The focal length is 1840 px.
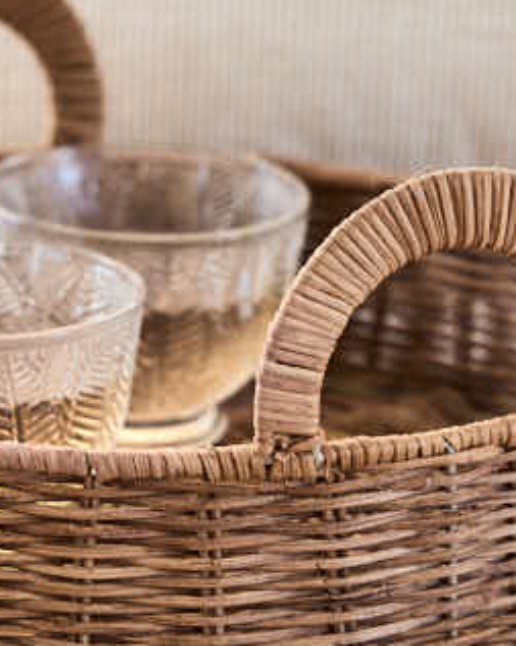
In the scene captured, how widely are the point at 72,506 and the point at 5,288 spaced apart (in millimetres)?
249

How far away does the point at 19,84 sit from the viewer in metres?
1.08

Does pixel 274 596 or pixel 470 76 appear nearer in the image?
pixel 274 596

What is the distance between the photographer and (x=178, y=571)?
642mm

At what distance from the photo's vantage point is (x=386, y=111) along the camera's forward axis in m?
1.06

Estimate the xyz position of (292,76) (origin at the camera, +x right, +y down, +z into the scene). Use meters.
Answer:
(0.02, -0.14, 1.06)

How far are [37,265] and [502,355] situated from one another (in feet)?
0.89

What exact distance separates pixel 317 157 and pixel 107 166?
145mm

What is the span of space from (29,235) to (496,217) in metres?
0.31

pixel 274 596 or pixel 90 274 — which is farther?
pixel 90 274

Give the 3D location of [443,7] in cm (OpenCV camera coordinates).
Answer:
(11, -18, 105)

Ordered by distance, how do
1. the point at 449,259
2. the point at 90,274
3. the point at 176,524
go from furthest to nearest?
the point at 449,259, the point at 90,274, the point at 176,524

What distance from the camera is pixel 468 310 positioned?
100cm

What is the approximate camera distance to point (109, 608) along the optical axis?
0.64 m

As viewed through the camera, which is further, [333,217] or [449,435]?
[333,217]

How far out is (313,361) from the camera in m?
0.64

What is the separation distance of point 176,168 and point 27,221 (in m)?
0.13

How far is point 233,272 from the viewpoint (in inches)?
34.6

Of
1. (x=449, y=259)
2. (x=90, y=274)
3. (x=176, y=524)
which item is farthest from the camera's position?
(x=449, y=259)

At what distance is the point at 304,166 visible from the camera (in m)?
1.02

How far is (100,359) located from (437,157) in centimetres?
37

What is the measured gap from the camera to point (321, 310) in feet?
2.08

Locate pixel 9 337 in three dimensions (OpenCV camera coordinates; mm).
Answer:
(-96, 6, 707)
